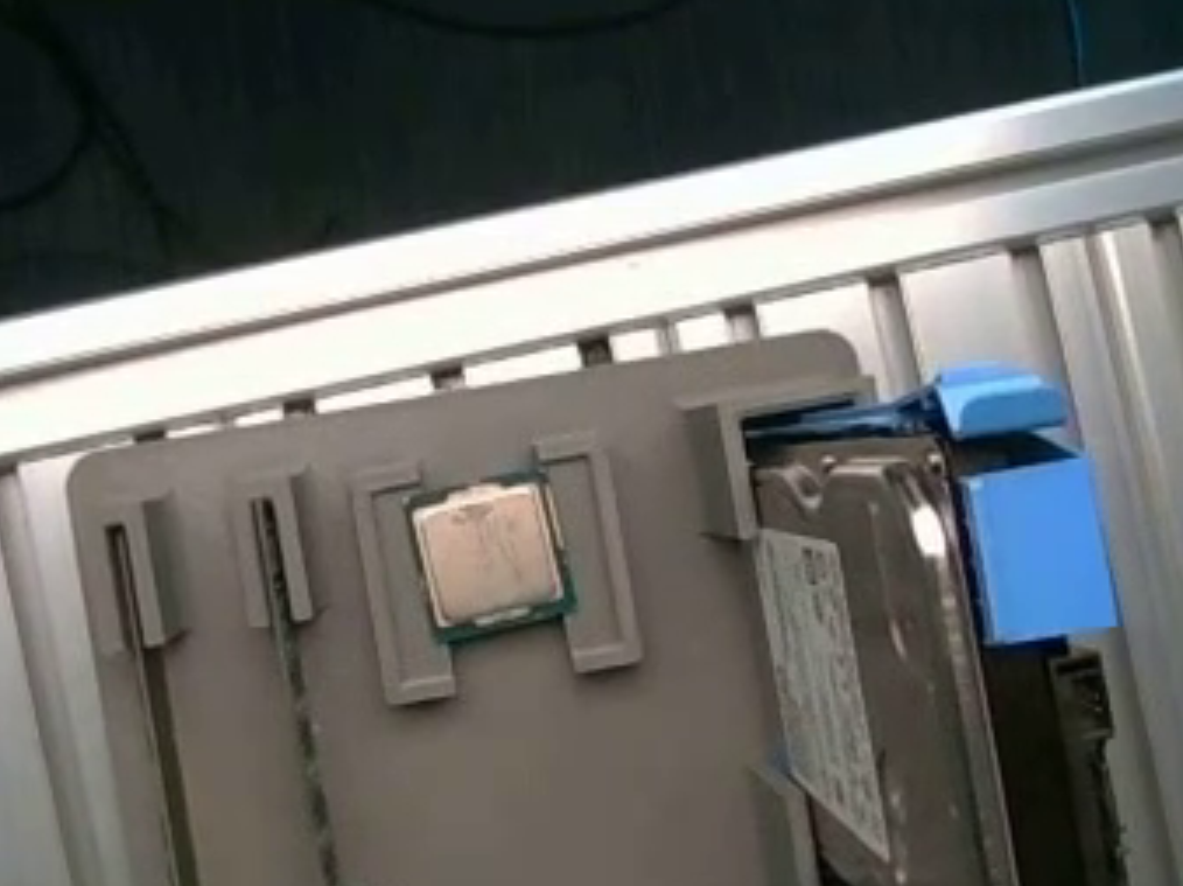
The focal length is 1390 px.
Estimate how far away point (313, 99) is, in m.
1.20
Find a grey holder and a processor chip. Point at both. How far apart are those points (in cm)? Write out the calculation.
Grey holder: at (530, 863), depth ≈ 35.4 cm
Processor chip: at (488, 562), depth ≈ 34.5 cm
Gap across the image ≈ 7.9 cm
Depth gap = 35.4 - 34.5 = 0.9 cm
Distance = √(gap across the image² + depth gap²) = √(7.9² + 0.9²) = 8.0 cm
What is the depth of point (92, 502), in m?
0.35
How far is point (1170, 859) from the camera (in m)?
0.37
